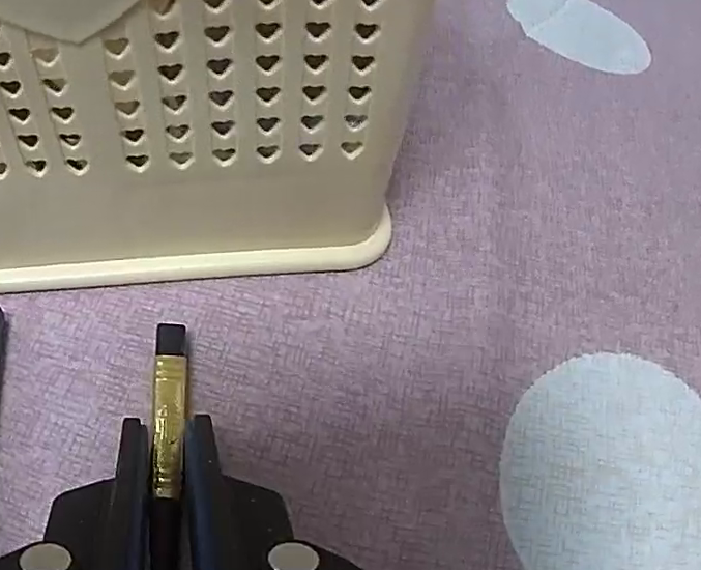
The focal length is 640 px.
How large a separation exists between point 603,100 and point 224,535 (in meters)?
0.212

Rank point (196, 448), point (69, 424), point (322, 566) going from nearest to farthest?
point (322, 566)
point (196, 448)
point (69, 424)

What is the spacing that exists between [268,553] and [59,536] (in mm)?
31

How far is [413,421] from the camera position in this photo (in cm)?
14.0

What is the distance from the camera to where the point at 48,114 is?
108 millimetres

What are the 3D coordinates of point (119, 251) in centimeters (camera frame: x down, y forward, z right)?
(-0.8, 14.4, -5.5)

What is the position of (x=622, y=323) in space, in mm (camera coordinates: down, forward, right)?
(10, 164, 76)

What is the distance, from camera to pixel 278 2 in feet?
0.331

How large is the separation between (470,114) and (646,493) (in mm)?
130

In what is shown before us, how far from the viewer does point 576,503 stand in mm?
133

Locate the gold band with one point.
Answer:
(169, 426)

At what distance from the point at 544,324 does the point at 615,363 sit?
2.2 cm

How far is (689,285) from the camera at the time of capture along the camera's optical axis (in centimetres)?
17.6

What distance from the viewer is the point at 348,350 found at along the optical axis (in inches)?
5.83

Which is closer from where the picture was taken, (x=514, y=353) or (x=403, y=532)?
(x=403, y=532)

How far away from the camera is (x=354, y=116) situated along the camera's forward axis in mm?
128

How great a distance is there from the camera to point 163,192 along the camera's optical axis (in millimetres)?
131

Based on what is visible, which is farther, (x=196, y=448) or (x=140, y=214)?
(x=140, y=214)
